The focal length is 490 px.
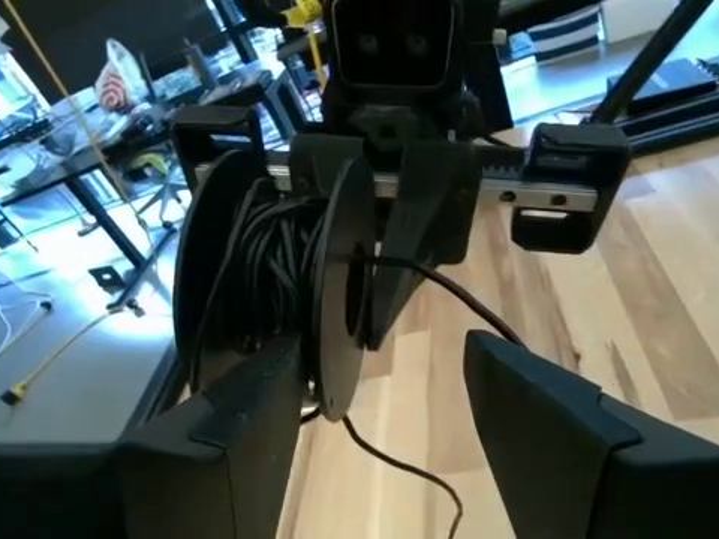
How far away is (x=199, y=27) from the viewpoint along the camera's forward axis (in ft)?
9.795

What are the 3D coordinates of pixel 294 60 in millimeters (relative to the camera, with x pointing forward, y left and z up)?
(1028, 140, 445)

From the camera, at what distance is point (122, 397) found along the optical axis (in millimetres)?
2084

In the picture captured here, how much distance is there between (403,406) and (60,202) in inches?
178.41

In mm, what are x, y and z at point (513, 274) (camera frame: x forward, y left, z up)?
(525, -164, -6)

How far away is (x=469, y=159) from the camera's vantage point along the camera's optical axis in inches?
7.16

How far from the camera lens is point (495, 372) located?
9.1 centimetres

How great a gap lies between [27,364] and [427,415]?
2.992 m

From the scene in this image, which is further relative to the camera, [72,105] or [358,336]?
[72,105]

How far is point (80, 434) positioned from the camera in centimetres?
198.6

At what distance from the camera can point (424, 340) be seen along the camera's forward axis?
0.501 m

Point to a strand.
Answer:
[460,292]

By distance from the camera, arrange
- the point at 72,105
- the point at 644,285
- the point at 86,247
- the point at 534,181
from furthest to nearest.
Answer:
the point at 86,247 → the point at 72,105 → the point at 644,285 → the point at 534,181

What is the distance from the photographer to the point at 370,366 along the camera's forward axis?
50.2 cm

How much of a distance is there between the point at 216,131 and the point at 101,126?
8.938 feet

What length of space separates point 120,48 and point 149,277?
1481 millimetres

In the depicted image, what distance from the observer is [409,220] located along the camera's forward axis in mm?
176
